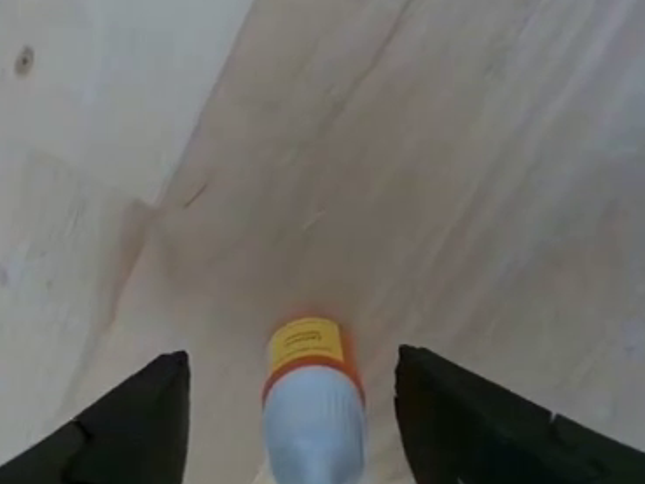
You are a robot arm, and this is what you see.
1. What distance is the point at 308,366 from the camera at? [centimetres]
Approx. 10.5 centimetres.
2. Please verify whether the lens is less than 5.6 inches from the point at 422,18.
Yes.
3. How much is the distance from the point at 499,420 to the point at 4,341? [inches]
Approx. 4.2 inches.
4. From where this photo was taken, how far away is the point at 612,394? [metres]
Approx. 0.131 metres.
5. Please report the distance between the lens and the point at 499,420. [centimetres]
Approx. 7.6 centimetres.
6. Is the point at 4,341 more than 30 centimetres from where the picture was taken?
No.
